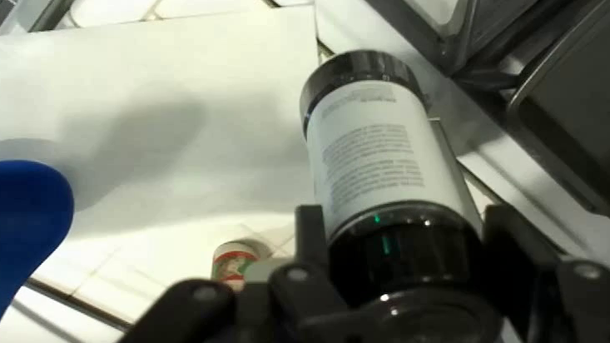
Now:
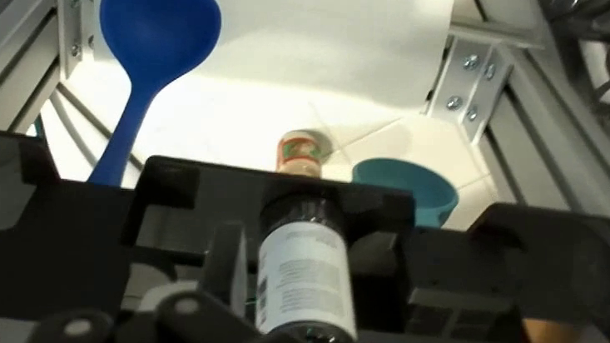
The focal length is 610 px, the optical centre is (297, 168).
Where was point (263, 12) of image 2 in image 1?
[123, 164]
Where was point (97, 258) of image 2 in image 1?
out of view
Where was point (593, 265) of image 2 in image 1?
on the gripper
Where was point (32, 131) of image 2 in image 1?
out of view
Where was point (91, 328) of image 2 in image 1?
on the gripper
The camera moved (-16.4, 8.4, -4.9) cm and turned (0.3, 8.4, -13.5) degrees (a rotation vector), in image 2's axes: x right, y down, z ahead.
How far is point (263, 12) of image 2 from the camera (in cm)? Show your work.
Match in image 1: (123, 164)
Lens distortion: small
Corrected for the turn = (123, 164) rotated by (-0.3, -8.4, 13.5) degrees = (28, 113)
Shift in x = 28 - 263 = -235 px
Pixels from centre = 28 - 297 = -269 px
Depth = (focal length * move right - pixels from centre * move ahead) / shift = (610 * (-16.4) - (-269) * (-4.9)) / (-235) = (-10004 - 1318.1) / (-235) = -11322.1 / (-235) = 48.2 cm
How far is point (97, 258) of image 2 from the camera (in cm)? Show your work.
Match in image 1: out of view, so can't triangulate
Estimated depth ~ 26.2 cm
